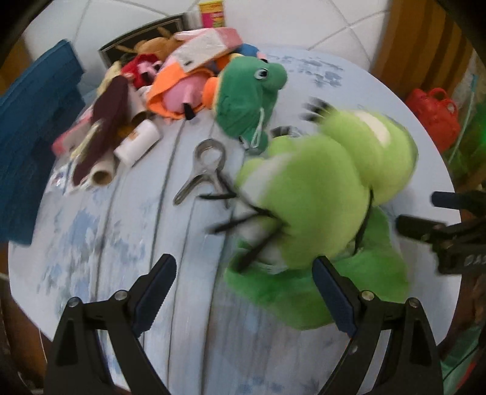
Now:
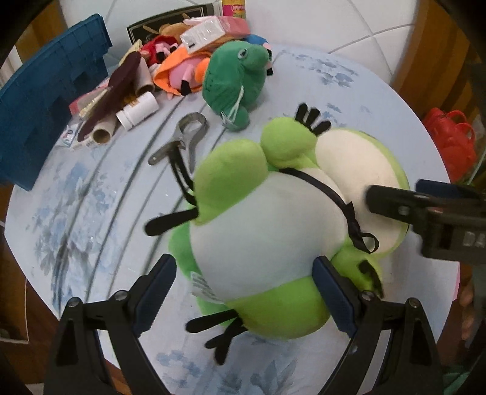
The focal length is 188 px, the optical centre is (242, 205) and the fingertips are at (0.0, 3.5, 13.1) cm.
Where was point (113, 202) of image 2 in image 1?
[142, 253]
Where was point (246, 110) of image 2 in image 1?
[266, 132]
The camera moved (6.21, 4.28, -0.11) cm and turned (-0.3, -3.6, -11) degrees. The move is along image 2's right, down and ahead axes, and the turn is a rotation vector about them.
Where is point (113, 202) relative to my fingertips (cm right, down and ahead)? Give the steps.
Same point in image 1: (142, 253)
Lens distortion: too large to triangulate
Estimated depth ≈ 23.0 cm
Right of the camera ≈ -19.2 cm
Down from the camera ≈ -0.5 cm
Offset = (right, down, depth) − fingertips = (-19.2, -0.5, 23.0) − (0.0, 3.5, 13.1) = (-19.2, -4.0, 9.9) cm
Between the fingers? no
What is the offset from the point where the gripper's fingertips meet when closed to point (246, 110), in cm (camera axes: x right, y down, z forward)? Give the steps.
Same point in image 1: (266, 132)
Lens distortion: small
With the camera's turn undone = (266, 132) rotated by (0.3, 3.6, 11) degrees = (292, 137)
Disparity in x = 292 − 246 = 46 px
Pixels from centre = 292 − 242 = 50 px
Depth = (focal length × move right − pixels from centre × move ahead) ÷ disparity = (188 × 6.21 − 50 × (-0.11)) ÷ 46 = (1167.48 − (-5.5)) ÷ 46 = 1172.98 ÷ 46 = 25.5 cm
Right of the camera ≈ 0.6 cm
Down from the camera ≈ -14.2 cm
Offset = (right, down, depth) − fingertips = (0.6, -14.2, 25.5) − (0.0, 3.5, 13.1) = (0.6, -17.7, 12.4) cm
Between the fingers? no
